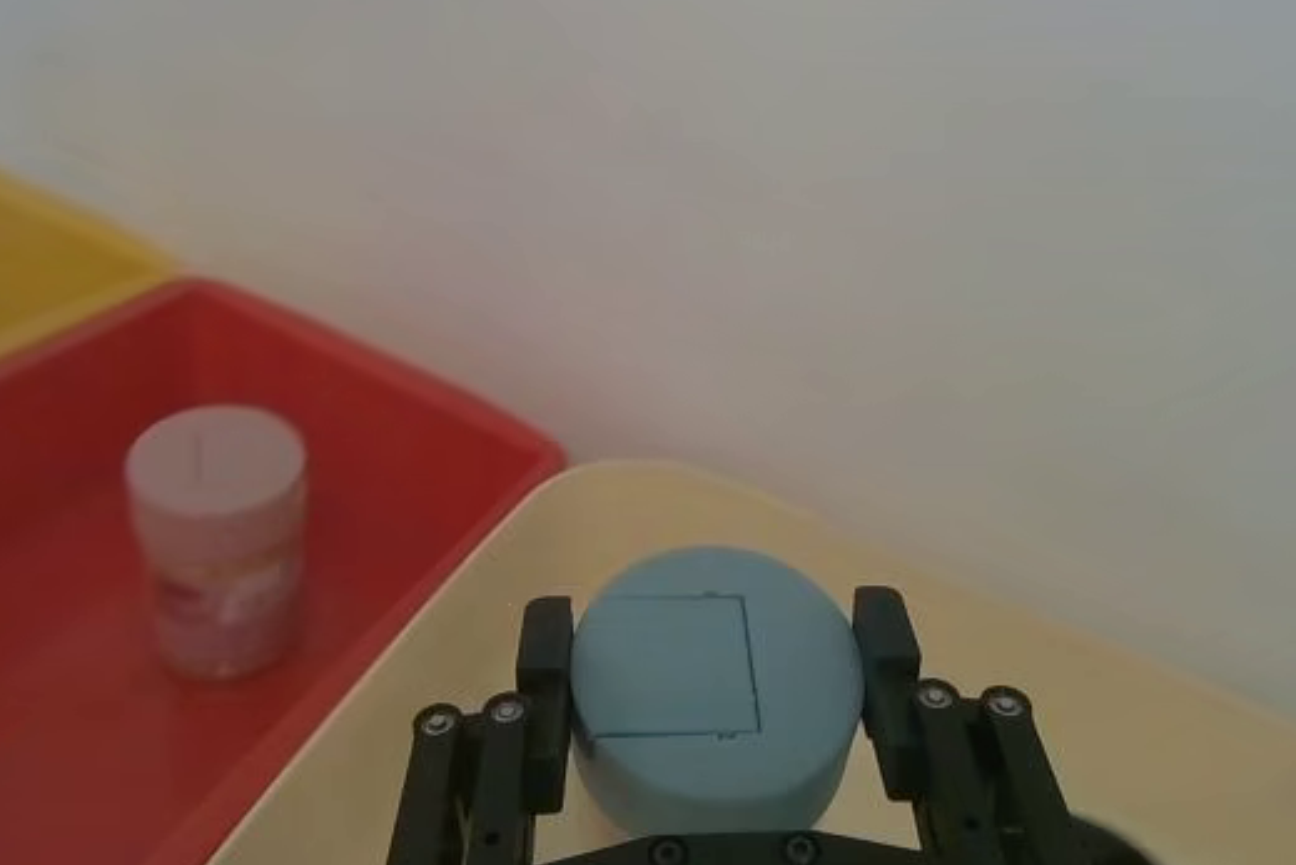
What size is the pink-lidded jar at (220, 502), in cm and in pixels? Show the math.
Physical size ≈ 9.2 cm
Opposite edges: (207, 406), (245, 673)
Apparent size = √((245 - 207)² + (673 - 406)²) = 270 px
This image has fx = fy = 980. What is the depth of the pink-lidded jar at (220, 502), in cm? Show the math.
Depth = focal length × physical size / apparent size = 980 × 9.2 / 270 = 33.4 cm
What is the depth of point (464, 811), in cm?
14.0
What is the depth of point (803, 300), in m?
0.374
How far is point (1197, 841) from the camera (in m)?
0.357
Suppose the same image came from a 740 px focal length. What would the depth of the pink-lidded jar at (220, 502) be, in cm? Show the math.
Depth = focal length × physical size / apparent size = 740 × 9.2 / 270 = 25.2 cm
